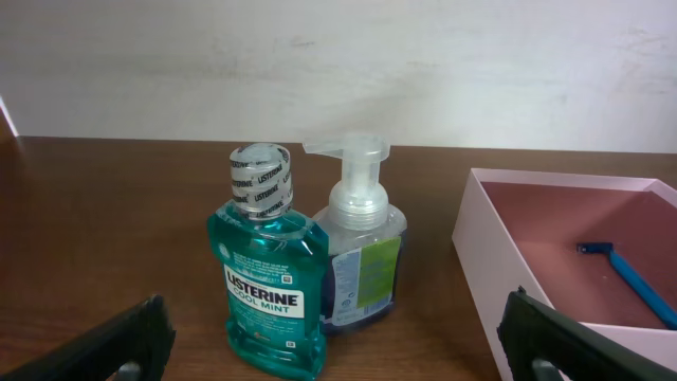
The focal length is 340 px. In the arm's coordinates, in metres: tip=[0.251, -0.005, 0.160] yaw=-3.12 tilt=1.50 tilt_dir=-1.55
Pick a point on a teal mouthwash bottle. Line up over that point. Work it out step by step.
Teal mouthwash bottle: pixel (269, 242)
Going straight down, the gripper lands: below the image
Offset right in the image ≈ -0.036 m
Offset up in the image ≈ 0.081 m
Image right, in the arm's axes = (cos(yaw), sin(yaw)) = (cos(-3.12), sin(-3.12)) = (-1.000, -0.022)
Image up, in the arm's axes = (-sin(yaw), cos(yaw)) = (0.022, -1.000)
Move = offset right * image right + offset up * image up = -0.036 * (-1.000, -0.022) + 0.081 * (0.022, -1.000) = (0.038, -0.080) m
Target = tip + move = (0.251, -0.005) + (0.038, -0.080) = (0.289, -0.085) m
Distance to move = sqrt(0.038^2 + (-0.080)^2) = 0.089 m
Lined up to begin with (within 0.02 m)? 0.089 >= 0.02, so no
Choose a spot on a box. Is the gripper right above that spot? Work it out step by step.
Box: pixel (532, 212)
Going straight down, the gripper lands: below the image
Offset right in the image ≈ 0.213 m
Offset up in the image ≈ 0.243 m
Image right, in the arm's axes = (cos(yaw), sin(yaw)) = (cos(-3.12), sin(-3.12)) = (-1.000, -0.022)
Image up, in the arm's axes = (-sin(yaw), cos(yaw)) = (0.022, -1.000)
Move = offset right * image right + offset up * image up = 0.213 * (-1.000, -0.022) + 0.243 * (0.022, -1.000) = (-0.208, -0.248) m
Target = tip + move = (0.251, -0.005) + (-0.208, -0.248) = (0.043, -0.253) m
Distance to move = sqrt((-0.208)^2 + (-0.248)^2) = 0.324 m
Lined up (within 0.02 m)? 0.324 >= 0.02, so no
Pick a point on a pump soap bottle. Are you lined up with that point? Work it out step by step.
Pump soap bottle: pixel (363, 222)
Going straight down, the gripper lands: below the image
Offset right in the image ≈ 0.019 m
Offset up in the image ≈ 0.124 m
Image right, in the arm's axes = (cos(yaw), sin(yaw)) = (cos(-3.12), sin(-3.12)) = (-1.000, -0.022)
Image up, in the arm's axes = (-sin(yaw), cos(yaw)) = (0.022, -1.000)
Move = offset right * image right + offset up * image up = 0.019 * (-1.000, -0.022) + 0.124 * (0.022, -1.000) = (-0.016, -0.124) m
Target = tip + move = (0.251, -0.005) + (-0.016, -0.124) = (0.235, -0.129) m
Distance to move = sqrt((-0.016)^2 + (-0.124)^2) = 0.125 m
Lined up (within 0.02 m)? 0.125 >= 0.02, so no
